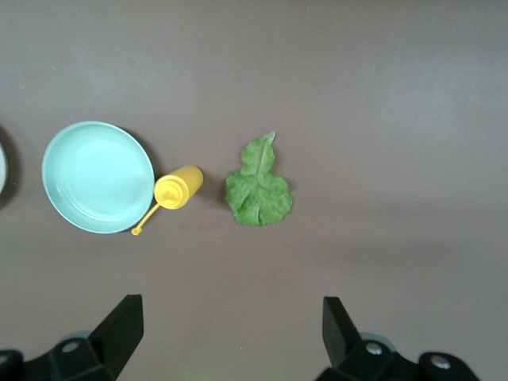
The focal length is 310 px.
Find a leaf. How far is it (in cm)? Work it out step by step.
Pixel: (258, 196)
Edge pixels: (245, 148), (266, 224)
Size in pixels = √((266 − 245)² + (224 − 148)²) = 79 px
Actual size ≈ 14.2 cm
Distance from the camera = focal length × actual size / size in pixels = 310 × 14.2 / 79 = 55.7 cm
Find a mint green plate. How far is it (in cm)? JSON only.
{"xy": [98, 171], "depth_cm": 55.3}
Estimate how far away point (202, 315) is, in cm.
61.5
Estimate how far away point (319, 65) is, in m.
0.512
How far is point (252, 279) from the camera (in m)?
0.596
